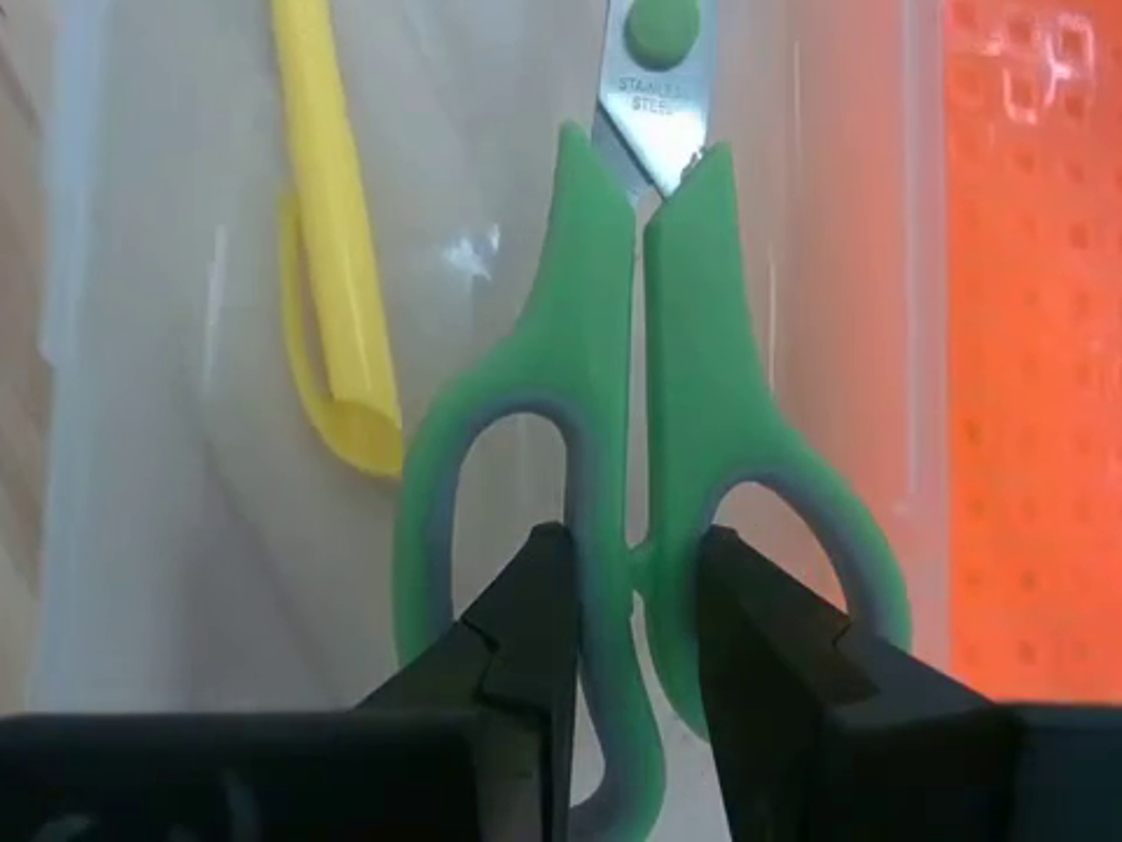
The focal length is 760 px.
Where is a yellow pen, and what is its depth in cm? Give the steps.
Pixel: (328, 258)
Edge pixels: (280, 248), (372, 233)
Apparent span = sqrt((372 - 280)^2 + (248 - 233)^2) = 93 px
Real span ≈ 1.7 cm
Depth = focal length * real span / apparent span = 760 * 1.7 / 93 = 13.9 cm
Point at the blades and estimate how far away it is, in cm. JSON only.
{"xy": [658, 118], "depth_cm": 10.8}
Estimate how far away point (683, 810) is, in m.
0.143
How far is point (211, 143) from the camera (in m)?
0.136
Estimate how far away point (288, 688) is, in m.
0.133
